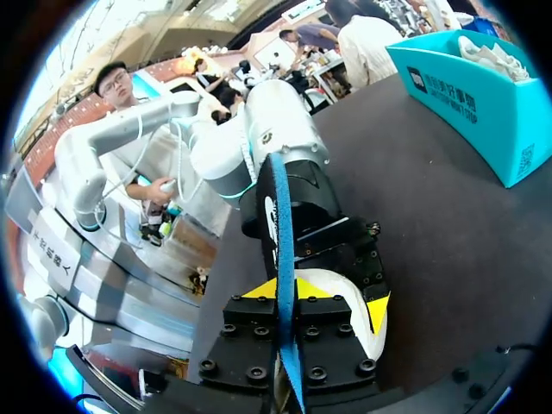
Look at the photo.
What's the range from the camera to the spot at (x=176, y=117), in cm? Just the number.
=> 43.0
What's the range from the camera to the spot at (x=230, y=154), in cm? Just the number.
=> 25.7
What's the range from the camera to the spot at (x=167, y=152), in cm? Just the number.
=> 63.4
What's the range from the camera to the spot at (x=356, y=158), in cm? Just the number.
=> 32.6
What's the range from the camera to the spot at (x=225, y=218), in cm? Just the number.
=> 80.5
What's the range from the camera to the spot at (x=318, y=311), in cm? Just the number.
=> 7.4
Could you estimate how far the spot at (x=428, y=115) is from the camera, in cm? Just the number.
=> 24.5
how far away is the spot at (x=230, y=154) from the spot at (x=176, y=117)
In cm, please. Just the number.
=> 37.4
